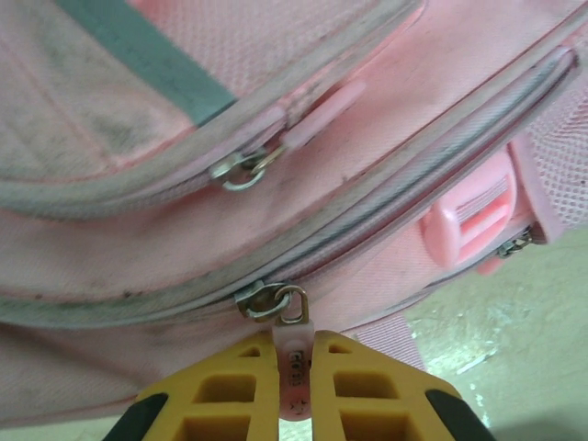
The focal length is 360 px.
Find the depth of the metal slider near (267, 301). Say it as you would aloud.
Ten centimetres

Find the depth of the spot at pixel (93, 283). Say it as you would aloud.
Nine centimetres

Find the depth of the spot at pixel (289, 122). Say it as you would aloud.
Nine centimetres

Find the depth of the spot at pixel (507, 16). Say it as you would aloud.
Ten centimetres

